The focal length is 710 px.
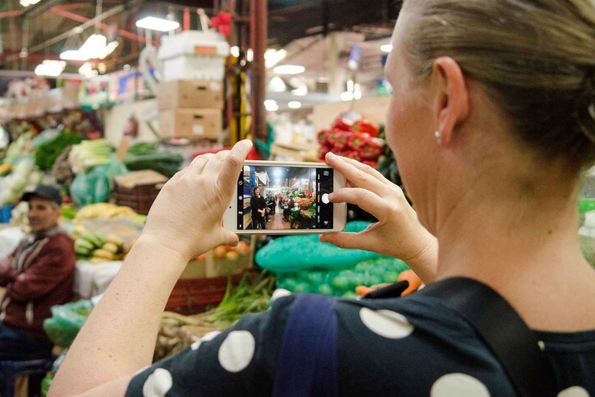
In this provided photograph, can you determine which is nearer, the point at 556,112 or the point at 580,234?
the point at 556,112

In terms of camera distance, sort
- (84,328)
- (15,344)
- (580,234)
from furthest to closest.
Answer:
(15,344) > (580,234) > (84,328)

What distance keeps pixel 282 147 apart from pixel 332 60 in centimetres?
911

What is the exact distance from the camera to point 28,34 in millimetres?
17457

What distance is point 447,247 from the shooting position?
807mm

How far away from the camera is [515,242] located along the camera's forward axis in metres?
0.76

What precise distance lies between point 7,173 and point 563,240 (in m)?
7.78

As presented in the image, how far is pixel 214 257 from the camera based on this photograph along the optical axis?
13.4 feet

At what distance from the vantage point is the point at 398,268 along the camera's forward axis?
125 inches

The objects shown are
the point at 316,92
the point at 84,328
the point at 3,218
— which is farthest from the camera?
the point at 316,92

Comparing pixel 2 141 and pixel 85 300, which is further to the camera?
pixel 2 141

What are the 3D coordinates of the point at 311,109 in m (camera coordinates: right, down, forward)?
(0.27, -1.77, 14.22)

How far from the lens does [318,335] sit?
685mm

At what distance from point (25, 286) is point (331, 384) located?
13.6 ft

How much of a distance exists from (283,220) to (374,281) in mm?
1835

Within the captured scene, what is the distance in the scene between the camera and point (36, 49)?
18.6 m

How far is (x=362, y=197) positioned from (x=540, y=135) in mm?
453

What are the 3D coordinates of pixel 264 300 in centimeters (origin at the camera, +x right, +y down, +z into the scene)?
(-17, 53, 370)

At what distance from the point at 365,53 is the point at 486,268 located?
614 inches

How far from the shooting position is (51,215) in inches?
181

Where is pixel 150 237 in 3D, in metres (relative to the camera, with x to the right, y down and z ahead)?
(-0.19, 0.05, 0.94)

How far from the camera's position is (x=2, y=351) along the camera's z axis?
4.38 metres

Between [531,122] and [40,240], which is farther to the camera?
[40,240]
